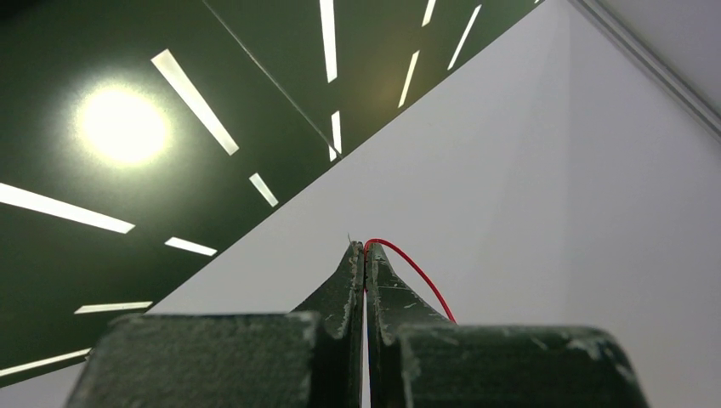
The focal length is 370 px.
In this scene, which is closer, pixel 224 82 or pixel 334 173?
pixel 334 173

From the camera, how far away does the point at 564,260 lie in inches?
28.72

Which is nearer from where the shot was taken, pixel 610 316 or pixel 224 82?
pixel 610 316

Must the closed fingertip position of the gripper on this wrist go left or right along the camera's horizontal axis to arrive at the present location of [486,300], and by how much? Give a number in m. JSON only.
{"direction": "right", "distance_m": 0.233}

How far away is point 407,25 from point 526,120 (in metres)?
0.471

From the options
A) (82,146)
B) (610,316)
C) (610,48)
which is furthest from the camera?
(82,146)

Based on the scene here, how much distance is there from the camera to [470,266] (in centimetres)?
71.9

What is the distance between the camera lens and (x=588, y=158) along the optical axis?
2.534 feet

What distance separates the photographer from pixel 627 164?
77.3cm

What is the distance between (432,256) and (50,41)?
3.569ft

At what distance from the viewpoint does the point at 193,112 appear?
952 millimetres

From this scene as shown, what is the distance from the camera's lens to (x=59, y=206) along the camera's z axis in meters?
0.928

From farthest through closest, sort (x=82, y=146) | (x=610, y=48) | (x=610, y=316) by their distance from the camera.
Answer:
(x=82, y=146) → (x=610, y=48) → (x=610, y=316)

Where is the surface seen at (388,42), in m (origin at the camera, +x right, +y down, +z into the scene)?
(0.061, -0.457, 1.037)

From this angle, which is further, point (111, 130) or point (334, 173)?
point (111, 130)

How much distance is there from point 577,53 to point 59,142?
127.1 centimetres

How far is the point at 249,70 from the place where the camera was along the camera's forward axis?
96.8 cm

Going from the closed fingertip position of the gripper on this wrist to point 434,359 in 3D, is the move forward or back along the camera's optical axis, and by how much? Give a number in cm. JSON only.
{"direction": "back", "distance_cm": 11.7}

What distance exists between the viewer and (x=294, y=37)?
969mm

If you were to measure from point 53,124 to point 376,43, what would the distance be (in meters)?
0.863

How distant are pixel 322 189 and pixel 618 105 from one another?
67.2 centimetres

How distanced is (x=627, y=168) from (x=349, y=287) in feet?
2.890

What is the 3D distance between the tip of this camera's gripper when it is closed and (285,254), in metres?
0.583

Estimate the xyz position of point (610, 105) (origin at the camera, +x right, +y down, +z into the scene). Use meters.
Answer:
(0.537, -0.216, 0.798)

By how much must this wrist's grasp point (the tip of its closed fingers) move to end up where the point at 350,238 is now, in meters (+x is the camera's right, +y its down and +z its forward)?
(-0.031, 0.048, 0.570)

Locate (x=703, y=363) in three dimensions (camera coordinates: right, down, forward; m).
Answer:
(0.649, 0.306, 0.700)

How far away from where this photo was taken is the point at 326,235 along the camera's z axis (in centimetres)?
71.7
